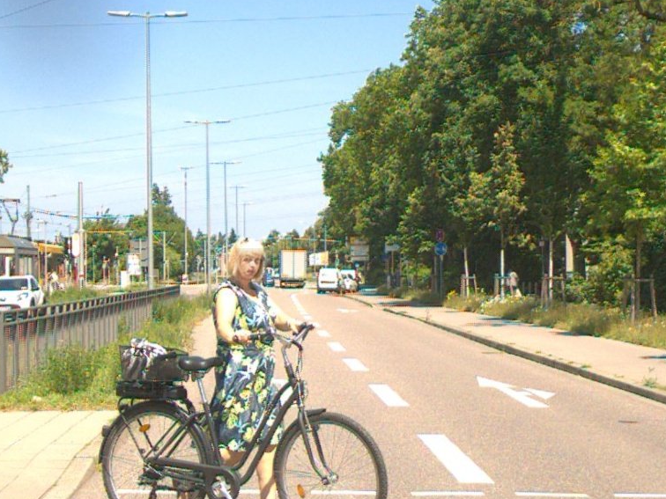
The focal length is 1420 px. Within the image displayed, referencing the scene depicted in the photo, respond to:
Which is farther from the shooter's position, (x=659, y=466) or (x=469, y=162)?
(x=469, y=162)

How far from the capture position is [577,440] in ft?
43.0

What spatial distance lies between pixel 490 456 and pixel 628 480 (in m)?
1.52

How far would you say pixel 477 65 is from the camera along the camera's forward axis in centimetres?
6265

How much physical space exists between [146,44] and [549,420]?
29.0 m

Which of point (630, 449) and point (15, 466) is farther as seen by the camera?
point (630, 449)

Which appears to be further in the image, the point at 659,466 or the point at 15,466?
the point at 659,466

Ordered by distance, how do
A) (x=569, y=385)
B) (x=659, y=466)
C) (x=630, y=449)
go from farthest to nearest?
(x=569, y=385) → (x=630, y=449) → (x=659, y=466)

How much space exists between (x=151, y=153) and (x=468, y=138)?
20831 millimetres

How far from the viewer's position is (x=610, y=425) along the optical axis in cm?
1427

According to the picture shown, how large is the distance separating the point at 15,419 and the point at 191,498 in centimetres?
586

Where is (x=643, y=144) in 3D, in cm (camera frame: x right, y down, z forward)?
(684, -220, 3155)

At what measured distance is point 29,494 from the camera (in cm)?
933

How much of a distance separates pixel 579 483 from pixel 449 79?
166 ft

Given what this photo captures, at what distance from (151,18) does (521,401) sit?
89.0 feet

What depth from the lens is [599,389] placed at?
61.6 feet

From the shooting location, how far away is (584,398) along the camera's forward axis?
57.6 feet

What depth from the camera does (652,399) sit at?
1742 centimetres

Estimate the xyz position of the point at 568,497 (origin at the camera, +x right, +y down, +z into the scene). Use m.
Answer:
(1.61, 1.62, 9.75)

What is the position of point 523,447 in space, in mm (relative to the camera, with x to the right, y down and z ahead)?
(1665, 1645, 12429)

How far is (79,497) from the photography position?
9.51m

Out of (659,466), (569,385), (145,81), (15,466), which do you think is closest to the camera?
(15,466)

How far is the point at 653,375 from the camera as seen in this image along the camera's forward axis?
19.6 meters
